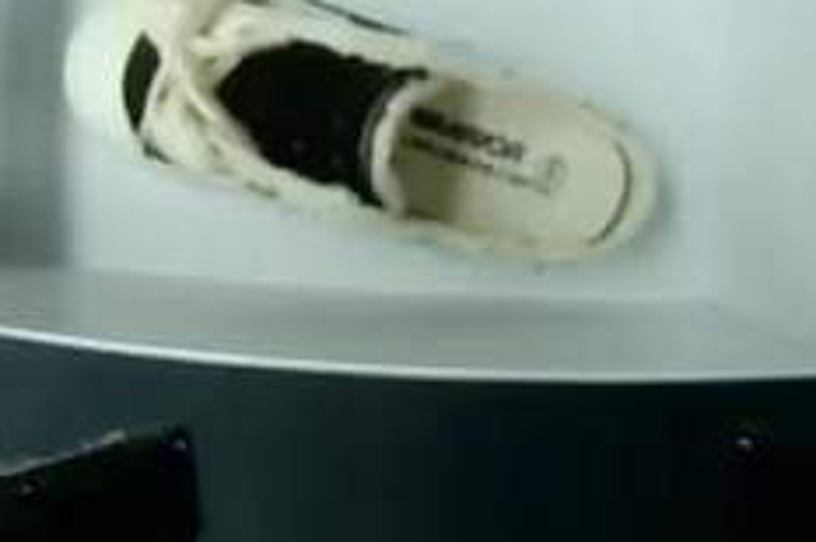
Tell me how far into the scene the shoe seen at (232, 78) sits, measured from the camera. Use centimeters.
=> 27.9
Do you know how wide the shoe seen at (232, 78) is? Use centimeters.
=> 7.2
